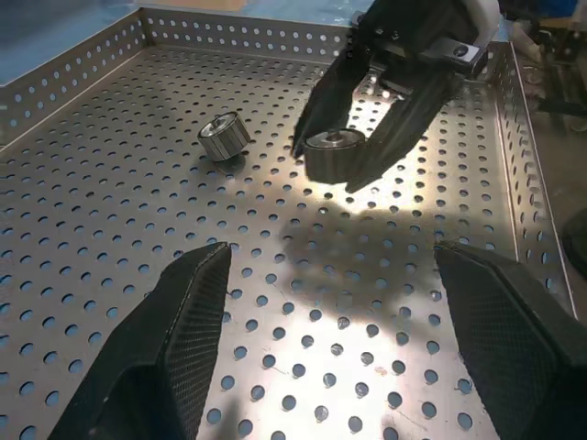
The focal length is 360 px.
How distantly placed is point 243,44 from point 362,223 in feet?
0.922

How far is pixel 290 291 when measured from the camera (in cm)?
20.0

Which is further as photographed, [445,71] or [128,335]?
[445,71]

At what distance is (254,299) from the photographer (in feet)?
0.647

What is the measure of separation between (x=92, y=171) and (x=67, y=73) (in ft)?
0.453

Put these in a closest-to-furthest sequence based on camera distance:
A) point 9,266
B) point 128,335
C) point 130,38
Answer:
point 128,335
point 9,266
point 130,38

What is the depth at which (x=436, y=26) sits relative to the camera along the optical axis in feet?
0.575

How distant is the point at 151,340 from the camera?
0.204ft

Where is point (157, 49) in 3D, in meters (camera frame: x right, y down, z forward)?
(-0.164, -0.207, 0.425)

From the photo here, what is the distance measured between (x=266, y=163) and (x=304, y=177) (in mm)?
33

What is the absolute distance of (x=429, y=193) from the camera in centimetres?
25.3

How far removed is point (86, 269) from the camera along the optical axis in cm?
21.4

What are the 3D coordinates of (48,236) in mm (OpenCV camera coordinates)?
(-160, 9, 232)

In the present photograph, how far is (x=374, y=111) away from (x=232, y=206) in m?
0.166

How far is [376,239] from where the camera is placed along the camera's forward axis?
224 millimetres

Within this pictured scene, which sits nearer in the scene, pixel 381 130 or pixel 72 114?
pixel 381 130

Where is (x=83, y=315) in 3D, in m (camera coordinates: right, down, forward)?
(-0.115, 0.051, 0.194)

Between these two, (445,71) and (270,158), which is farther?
(270,158)

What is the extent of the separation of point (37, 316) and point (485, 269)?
220 mm

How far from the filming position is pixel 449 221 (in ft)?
0.773

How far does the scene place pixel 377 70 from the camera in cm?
21.3

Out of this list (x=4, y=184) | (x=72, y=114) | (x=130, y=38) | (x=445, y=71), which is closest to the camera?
(x=445, y=71)

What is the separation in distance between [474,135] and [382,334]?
20.5cm
